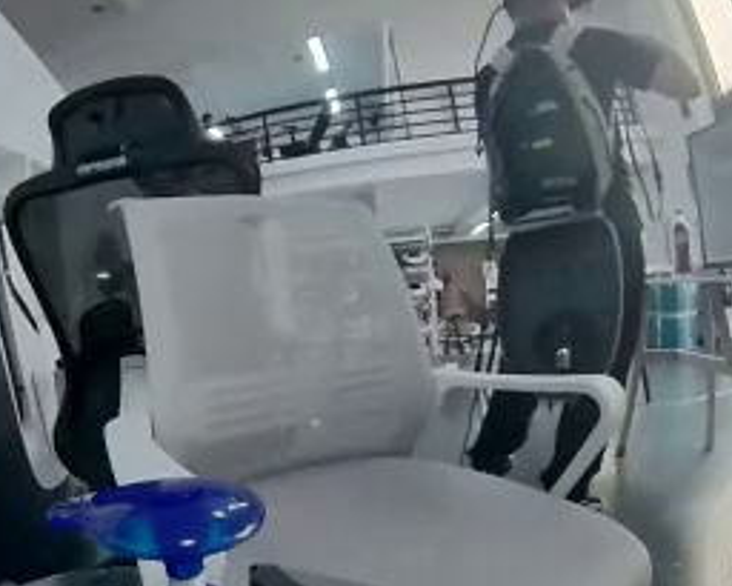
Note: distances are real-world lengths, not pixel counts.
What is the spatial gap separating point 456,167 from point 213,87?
3547 mm

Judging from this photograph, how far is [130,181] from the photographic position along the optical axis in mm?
667

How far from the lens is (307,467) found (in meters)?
0.645

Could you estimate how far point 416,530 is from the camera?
1.509 feet

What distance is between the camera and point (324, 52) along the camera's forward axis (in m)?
6.232

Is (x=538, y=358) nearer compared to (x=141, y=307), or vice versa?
(x=141, y=307)

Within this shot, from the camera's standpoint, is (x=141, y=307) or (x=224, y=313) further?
(x=224, y=313)

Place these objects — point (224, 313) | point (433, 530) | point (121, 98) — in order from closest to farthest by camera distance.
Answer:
point (433, 530), point (224, 313), point (121, 98)

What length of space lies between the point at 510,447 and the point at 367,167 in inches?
191.38

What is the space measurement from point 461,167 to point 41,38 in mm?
5867

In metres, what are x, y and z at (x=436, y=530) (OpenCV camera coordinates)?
(0.091, 0.255, 0.459)

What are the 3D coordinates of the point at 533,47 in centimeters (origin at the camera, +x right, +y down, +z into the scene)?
(44.8, -60.6, 109.1)

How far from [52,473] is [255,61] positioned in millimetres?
6440

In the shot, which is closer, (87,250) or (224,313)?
(224,313)

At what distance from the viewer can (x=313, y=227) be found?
74.2 centimetres

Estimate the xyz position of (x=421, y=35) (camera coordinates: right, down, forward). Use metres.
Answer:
(0.965, -3.578, 6.076)

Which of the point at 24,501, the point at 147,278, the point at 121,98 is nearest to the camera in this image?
the point at 147,278

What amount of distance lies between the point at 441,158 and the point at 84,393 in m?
5.654

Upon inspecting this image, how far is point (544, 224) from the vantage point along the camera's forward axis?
3.785ft

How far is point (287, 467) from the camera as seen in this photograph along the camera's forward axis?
619 mm

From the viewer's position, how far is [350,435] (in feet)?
2.218

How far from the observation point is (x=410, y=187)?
6076 millimetres

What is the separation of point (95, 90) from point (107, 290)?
0.375 m
